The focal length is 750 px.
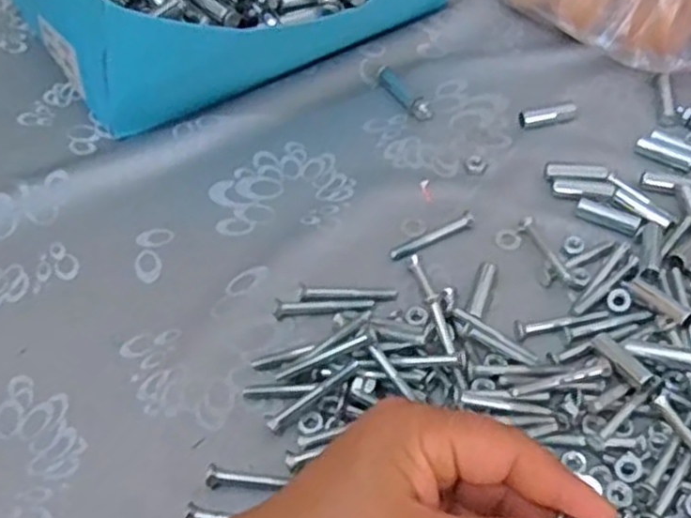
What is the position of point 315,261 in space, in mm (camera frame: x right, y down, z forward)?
(-16, 2, 442)

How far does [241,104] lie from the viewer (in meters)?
0.53

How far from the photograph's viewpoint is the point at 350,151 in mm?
504

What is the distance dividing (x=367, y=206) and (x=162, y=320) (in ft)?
0.46

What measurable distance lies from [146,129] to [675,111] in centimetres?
36.0

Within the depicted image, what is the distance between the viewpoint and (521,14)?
58.4 cm

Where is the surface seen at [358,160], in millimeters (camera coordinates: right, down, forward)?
(10, -64, 499)

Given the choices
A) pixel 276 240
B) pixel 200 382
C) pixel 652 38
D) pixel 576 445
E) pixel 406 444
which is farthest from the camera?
pixel 652 38

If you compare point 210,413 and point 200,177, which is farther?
point 200,177

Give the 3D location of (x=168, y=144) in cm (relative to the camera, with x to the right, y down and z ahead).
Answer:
(-11.4, -7.4, 50.9)

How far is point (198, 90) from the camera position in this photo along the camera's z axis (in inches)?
19.80

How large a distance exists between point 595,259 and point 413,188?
0.12 m

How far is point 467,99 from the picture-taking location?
530 mm

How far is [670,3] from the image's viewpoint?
0.49m

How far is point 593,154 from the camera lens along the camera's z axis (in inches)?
19.52

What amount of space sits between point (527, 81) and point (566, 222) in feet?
0.44

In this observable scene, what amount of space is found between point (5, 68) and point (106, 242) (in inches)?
7.36

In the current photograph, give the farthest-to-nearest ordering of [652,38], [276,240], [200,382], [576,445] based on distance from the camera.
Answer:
[652,38]
[276,240]
[200,382]
[576,445]

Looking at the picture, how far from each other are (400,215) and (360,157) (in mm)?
58

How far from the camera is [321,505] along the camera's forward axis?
0.840ft

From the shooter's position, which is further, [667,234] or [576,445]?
[667,234]

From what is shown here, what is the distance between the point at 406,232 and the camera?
0.46m
